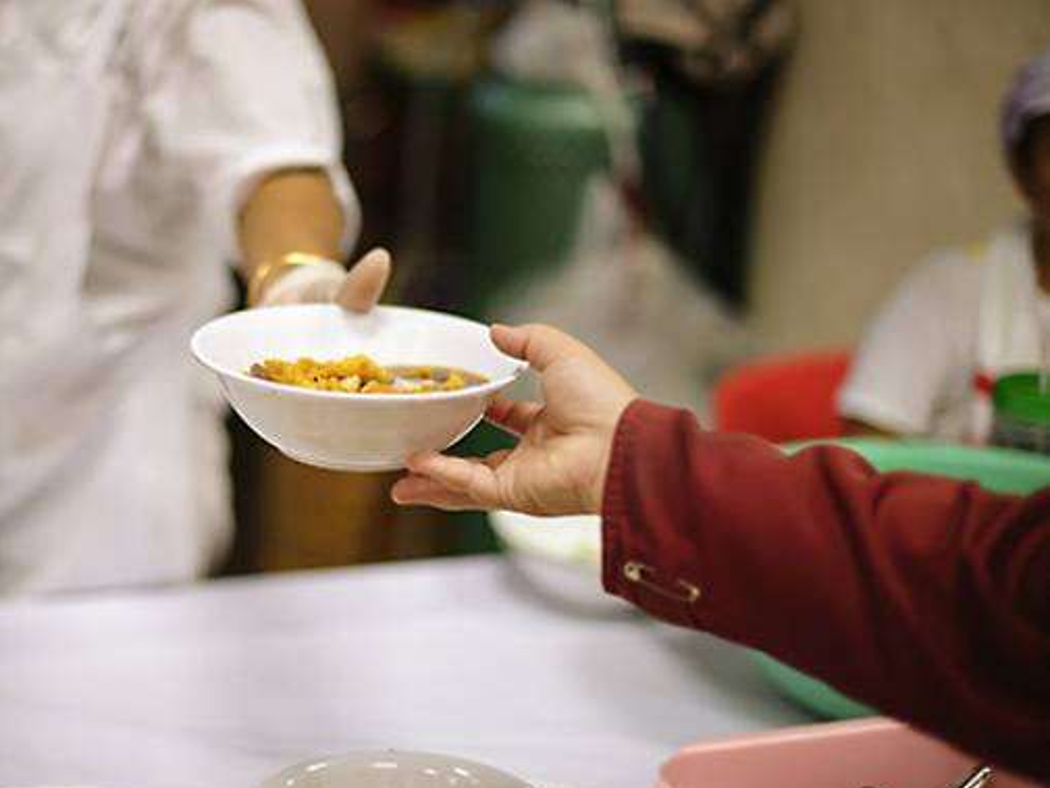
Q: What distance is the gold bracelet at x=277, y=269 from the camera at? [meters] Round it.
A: The gold bracelet at x=277, y=269 sits about 1.56 meters away.
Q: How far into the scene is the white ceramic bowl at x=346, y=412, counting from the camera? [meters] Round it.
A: About 1.31 meters from the camera.
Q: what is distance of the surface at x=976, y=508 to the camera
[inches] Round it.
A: It's 47 inches away.
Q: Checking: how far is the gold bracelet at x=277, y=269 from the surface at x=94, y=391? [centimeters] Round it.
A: The distance is about 29 centimeters.
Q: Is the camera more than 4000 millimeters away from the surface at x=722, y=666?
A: No.
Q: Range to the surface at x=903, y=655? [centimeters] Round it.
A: I'd say 120 centimeters.
